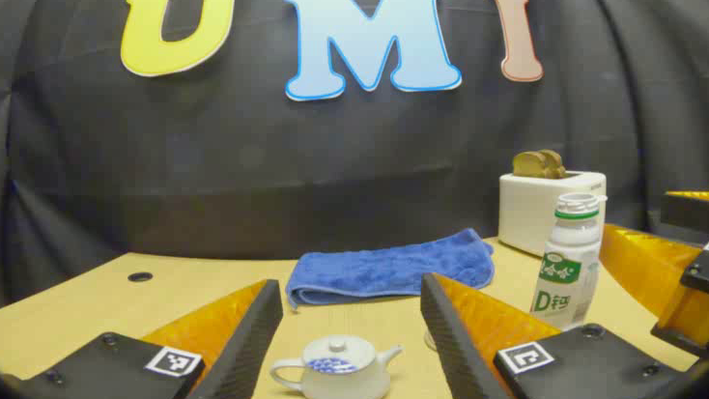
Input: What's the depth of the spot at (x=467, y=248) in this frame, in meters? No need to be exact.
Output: 0.56 m.
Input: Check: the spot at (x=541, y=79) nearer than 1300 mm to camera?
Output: Yes.
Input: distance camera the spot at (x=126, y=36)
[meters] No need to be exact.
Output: 0.50 m.
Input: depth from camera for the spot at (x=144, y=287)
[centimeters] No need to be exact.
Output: 49 cm.
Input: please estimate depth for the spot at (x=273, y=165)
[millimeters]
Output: 642 mm.
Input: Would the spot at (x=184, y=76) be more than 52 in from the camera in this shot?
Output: No.
